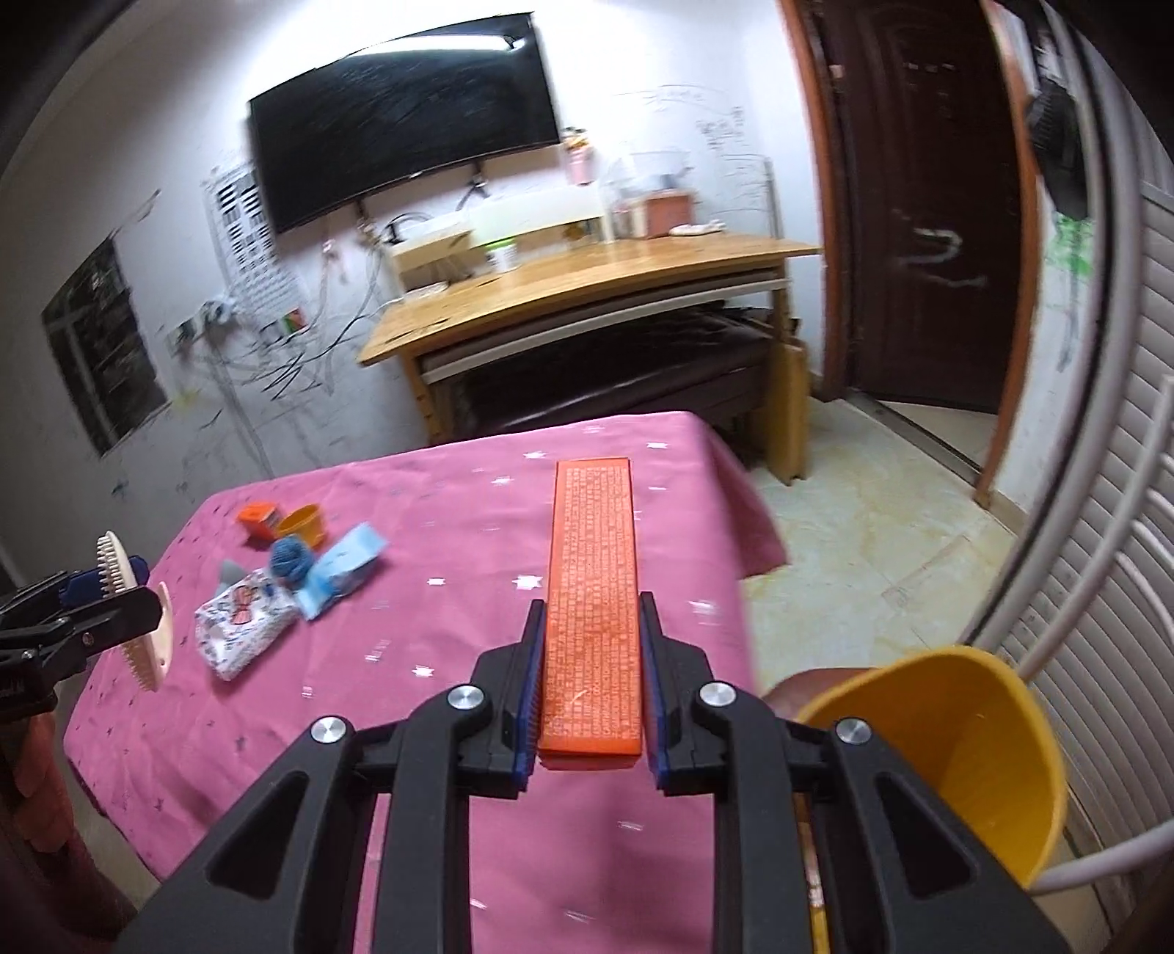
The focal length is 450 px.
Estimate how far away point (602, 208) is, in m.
1.306
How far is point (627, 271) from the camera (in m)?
0.908
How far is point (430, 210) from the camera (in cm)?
117.3
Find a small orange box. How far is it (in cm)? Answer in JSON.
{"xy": [593, 726], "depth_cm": 9.0}
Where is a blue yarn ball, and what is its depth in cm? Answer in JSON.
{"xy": [291, 561], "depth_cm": 25.2}
